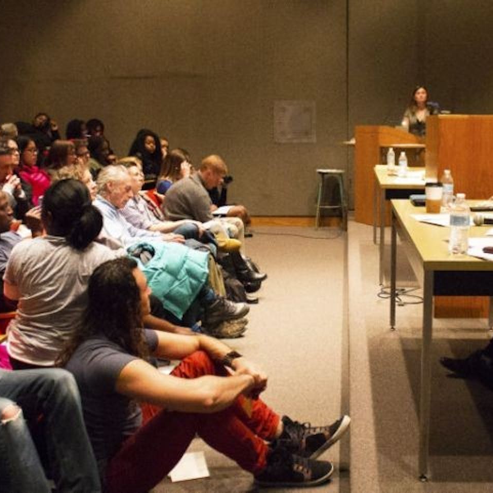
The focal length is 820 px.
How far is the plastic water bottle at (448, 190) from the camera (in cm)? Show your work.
Edges: (447, 168), (448, 207)
Actual span ≈ 17.8 cm
Span in the image = √((448 - 447)² + (207 - 168)²) = 39 px
Distance from the camera = focal length · actual span / span in the image = 820 · 17.8 / 39 = 374.3 cm
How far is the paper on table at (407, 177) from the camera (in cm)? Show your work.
Edges: (393, 175), (425, 177)
Actual span ≈ 23.1 cm
Span in the image = √((425 - 393)² + (177 - 175)²) = 32 px
Distance from the camera = focal length · actual span / span in the image = 820 · 23.1 / 32 = 591.9 cm
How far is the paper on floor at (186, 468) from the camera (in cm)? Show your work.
Edges: (168, 474), (208, 468)
Actual span ≈ 14.4 cm
Span in the image = √((208 - 168)² + (474 - 468)²) = 40 px
Distance from the camera = focal length · actual span / span in the image = 820 · 14.4 / 40 = 295.2 cm
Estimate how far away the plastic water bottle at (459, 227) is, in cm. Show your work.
Edges: (460, 193), (459, 254)
Actual span ≈ 20.4 cm
Span in the image = √((460 - 459)² + (254 - 193)²) = 61 px
Distance from the camera = focal length · actual span / span in the image = 820 · 20.4 / 61 = 274.2 cm
